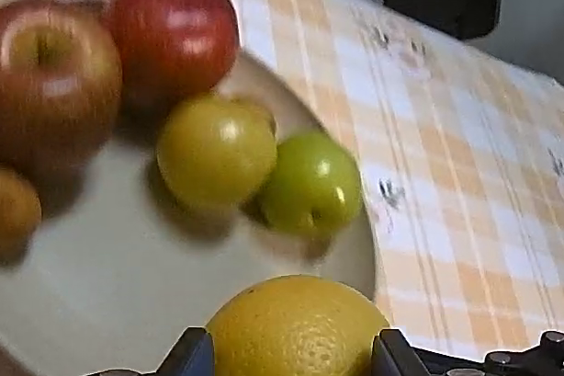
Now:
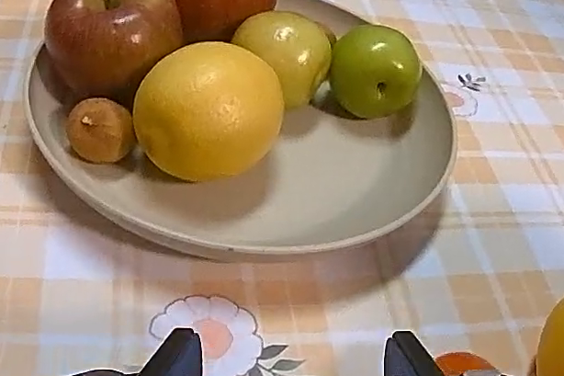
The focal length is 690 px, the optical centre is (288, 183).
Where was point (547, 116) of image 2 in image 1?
[453, 250]
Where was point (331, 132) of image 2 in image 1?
[246, 242]
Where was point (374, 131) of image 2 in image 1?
[289, 249]
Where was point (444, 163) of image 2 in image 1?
hidden
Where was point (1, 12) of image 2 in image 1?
out of view
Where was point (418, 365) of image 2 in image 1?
on the gripper
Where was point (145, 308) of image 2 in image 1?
out of view
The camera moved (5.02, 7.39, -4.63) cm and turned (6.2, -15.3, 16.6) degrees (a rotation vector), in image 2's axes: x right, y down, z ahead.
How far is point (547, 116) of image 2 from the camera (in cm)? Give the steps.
Match in image 1: (453, 250)
Lens distortion: too large to triangulate
Depth by eye ~ 38.8 cm
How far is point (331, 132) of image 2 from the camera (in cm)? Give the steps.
Match in image 1: (246, 242)
Lens distortion: small
With the camera's turn undone = (246, 242) rotated by (-6.2, 15.3, -16.6) degrees = (461, 303)
Parallax in y = 303 - 132 = 171 px
Pixels from centre = 303 - 183 = 120 px
Depth = (focal length * move down - pixels from centre * move ahead) / parallax = (690 * 7.39 - 120 * (-4.63)) / 171 = (5099.1 - (-555.6)) / 171 = 5654.7 / 171 = 33.1 cm
